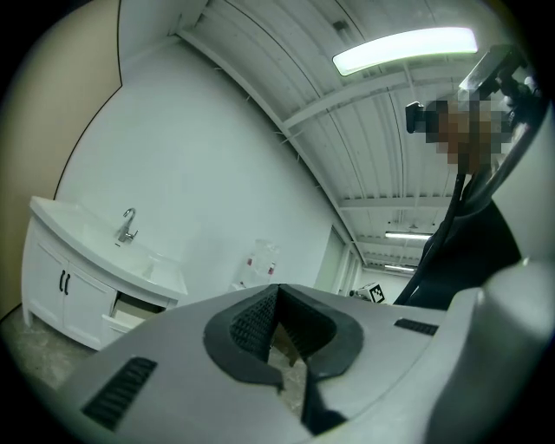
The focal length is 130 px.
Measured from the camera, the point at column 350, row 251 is 4.52 m away.
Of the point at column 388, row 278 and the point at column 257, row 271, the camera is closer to the point at column 257, row 271.
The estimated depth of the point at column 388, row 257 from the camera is 4.17 m.
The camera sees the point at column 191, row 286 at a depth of 1.02 m.
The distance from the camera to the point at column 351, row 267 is 4.48 m.
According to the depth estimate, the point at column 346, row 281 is 4.35 m from the camera.
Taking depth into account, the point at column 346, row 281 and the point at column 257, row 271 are 4.64 m apart.
